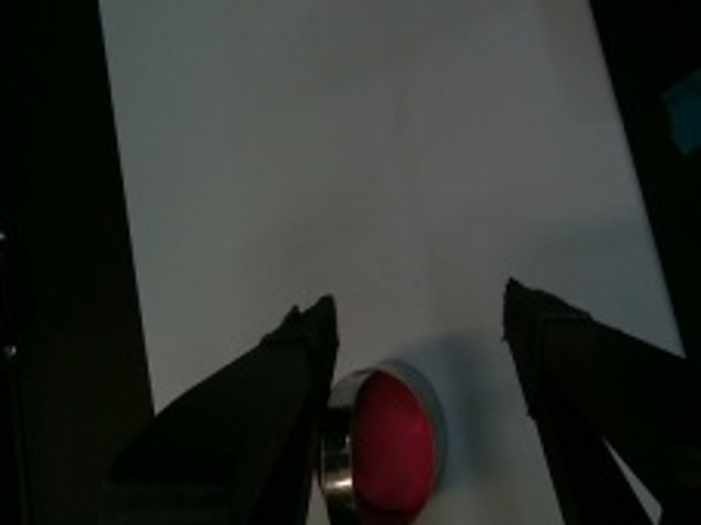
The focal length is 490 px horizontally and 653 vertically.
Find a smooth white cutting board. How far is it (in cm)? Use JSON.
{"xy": [384, 91], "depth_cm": 23.6}
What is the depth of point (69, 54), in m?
0.30
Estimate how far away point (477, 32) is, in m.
0.22
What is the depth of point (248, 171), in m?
0.26
